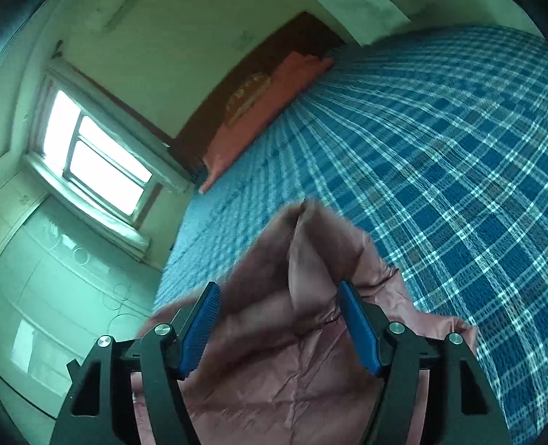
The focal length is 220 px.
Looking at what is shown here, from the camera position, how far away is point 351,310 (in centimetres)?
8.7

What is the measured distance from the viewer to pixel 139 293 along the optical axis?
193.9 cm

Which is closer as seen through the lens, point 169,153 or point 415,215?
point 415,215

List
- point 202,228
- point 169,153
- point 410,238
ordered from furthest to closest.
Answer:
point 169,153 > point 202,228 > point 410,238

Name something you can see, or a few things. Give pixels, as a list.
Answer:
- bright window (95, 155)

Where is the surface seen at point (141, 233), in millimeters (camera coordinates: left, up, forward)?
(1417, -103, 2034)

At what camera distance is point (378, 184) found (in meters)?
0.242

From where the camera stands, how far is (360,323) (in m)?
0.075

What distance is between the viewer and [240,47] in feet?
3.849

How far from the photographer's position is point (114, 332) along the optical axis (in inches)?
56.41

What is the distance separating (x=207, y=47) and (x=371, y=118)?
1.507 m

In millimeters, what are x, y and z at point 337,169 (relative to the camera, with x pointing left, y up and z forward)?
(-99, 84, 327)

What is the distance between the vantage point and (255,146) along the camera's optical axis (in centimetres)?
90.5

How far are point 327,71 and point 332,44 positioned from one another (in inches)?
20.88

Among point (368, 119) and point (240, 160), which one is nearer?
point (368, 119)

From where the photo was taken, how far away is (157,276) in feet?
7.388

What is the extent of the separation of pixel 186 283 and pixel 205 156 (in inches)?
45.62

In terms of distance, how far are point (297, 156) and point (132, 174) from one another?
196.9 centimetres
